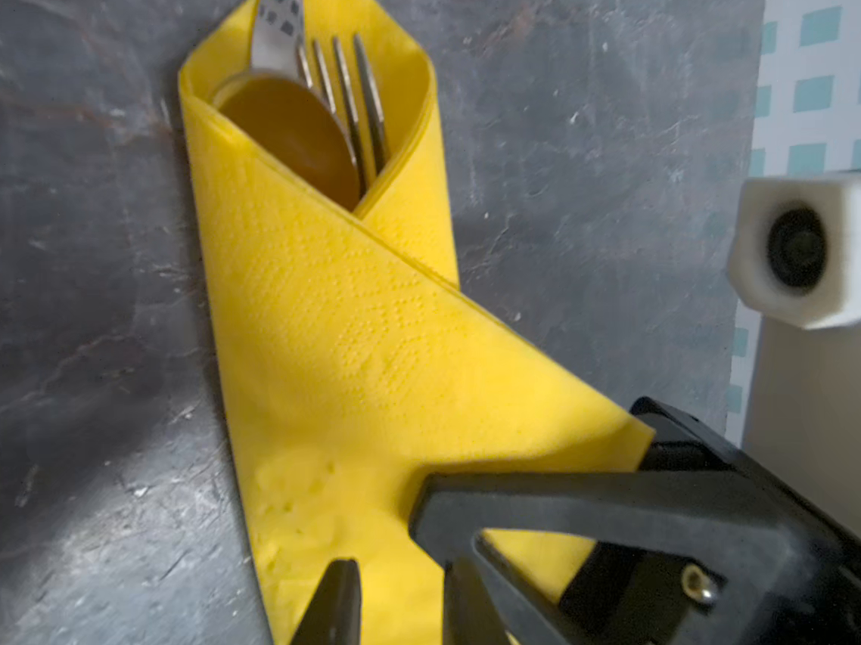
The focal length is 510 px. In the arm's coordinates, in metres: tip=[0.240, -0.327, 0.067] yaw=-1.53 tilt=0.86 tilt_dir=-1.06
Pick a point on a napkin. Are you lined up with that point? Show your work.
Napkin: at (382, 386)
Where the gripper would land if lowered straight down: (264, 507)
Gap right in the image ≈ 0.016 m
Gap up in the image ≈ 0.029 m
Image right, in the arm's axes = (cos(yaw), sin(yaw)) = (cos(-1.53), sin(-1.53)) = (0.041, -0.999)
Image up, in the arm's axes = (-sin(yaw), cos(yaw)) = (0.999, 0.041)
Move = gap right × image right + gap up × image up = 0.016 × (0.041, -0.999) + 0.029 × (0.999, 0.041) = (0.030, -0.015) m
Goal = tip + move = (0.240, -0.327) + (0.030, -0.015) = (0.270, -0.342) m
Length of the move = √(0.030² + (-0.015)²) = 0.034 m
Lined up (within 0.02 m)? 0.034 ≥ 0.02, so no
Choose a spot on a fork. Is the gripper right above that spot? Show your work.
Fork: at (371, 159)
Where the gripper would land if lowered straight down: (264, 507)
Gap right in the image ≈ 0.027 m
Gap up in the image ≈ 0.080 m
Image right, in the arm's axes = (cos(yaw), sin(yaw)) = (cos(-1.53), sin(-1.53)) = (0.041, -0.999)
Image up, in the arm's axes = (-sin(yaw), cos(yaw)) = (0.999, 0.041)
Move = gap right × image right + gap up × image up = 0.027 × (0.041, -0.999) + 0.080 × (0.999, 0.041) = (0.081, -0.024) m
Goal = tip + move = (0.240, -0.327) + (0.081, -0.024) = (0.321, -0.351) m
Length of the move = √(0.081² + (-0.024)²) = 0.084 m
Lined up (within 0.02 m)? 0.084 ≥ 0.02, so no
